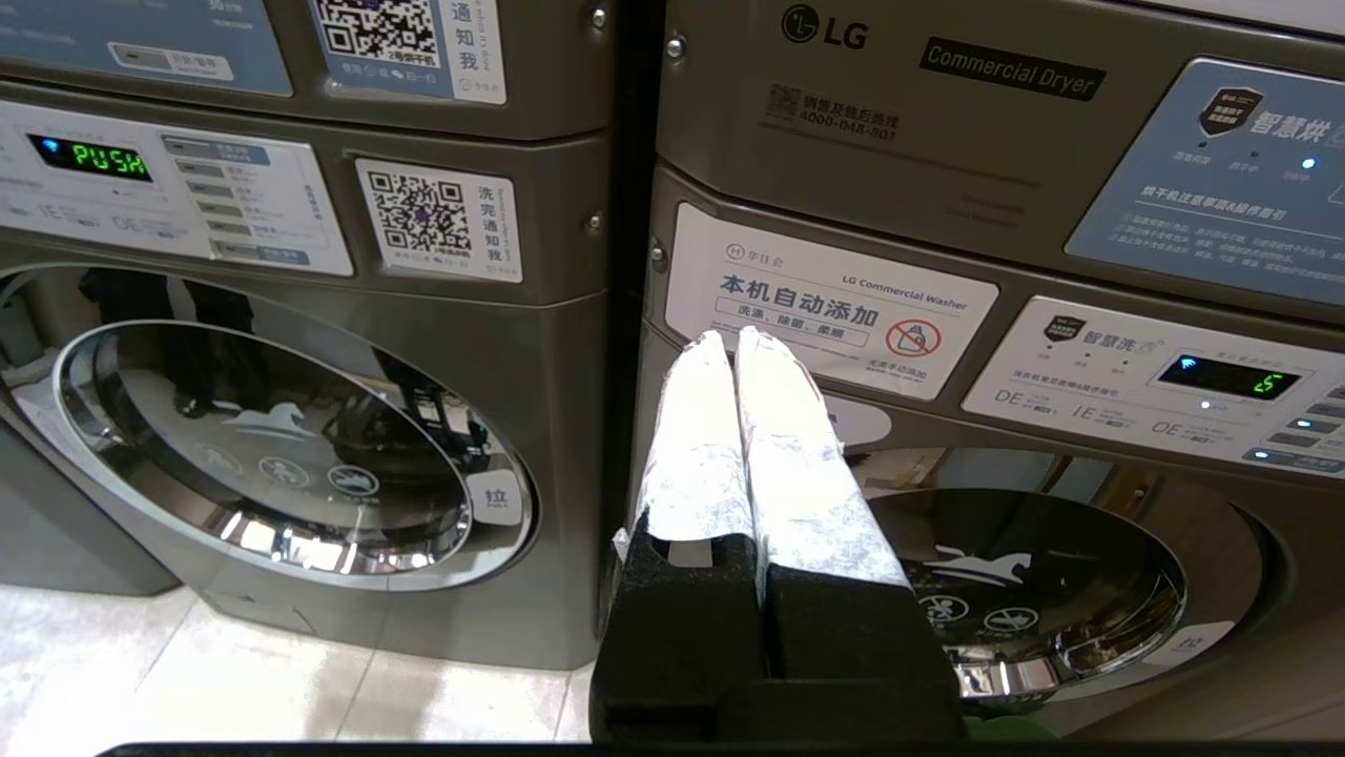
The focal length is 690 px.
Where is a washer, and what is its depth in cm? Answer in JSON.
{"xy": [310, 287], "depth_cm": 50.0}
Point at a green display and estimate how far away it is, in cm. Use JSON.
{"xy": [77, 156], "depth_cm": 42.9}
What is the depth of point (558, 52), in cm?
36.5
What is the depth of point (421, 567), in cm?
84.2
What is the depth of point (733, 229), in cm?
39.8
